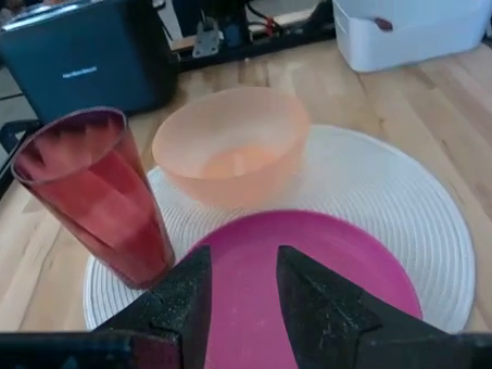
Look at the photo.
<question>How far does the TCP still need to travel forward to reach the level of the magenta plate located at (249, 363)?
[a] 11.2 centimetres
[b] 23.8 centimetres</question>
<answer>[a] 11.2 centimetres</answer>
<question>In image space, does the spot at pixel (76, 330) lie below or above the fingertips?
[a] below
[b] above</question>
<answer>[a] below</answer>
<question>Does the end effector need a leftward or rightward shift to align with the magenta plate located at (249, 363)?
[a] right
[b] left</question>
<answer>[a] right</answer>
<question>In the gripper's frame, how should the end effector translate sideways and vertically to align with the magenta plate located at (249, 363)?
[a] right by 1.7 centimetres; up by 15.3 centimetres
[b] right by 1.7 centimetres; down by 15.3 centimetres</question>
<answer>[b] right by 1.7 centimetres; down by 15.3 centimetres</answer>
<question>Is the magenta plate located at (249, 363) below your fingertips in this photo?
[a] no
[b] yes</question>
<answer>[b] yes</answer>
